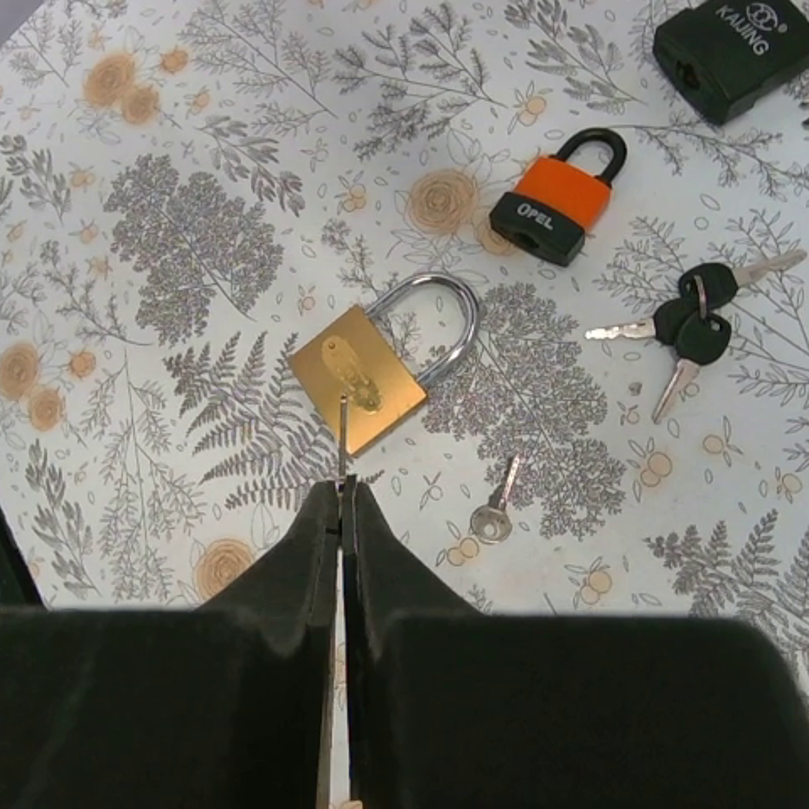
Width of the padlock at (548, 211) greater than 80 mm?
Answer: No.
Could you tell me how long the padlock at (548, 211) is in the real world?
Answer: 72 mm.
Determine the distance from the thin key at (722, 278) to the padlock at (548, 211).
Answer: 85 mm.
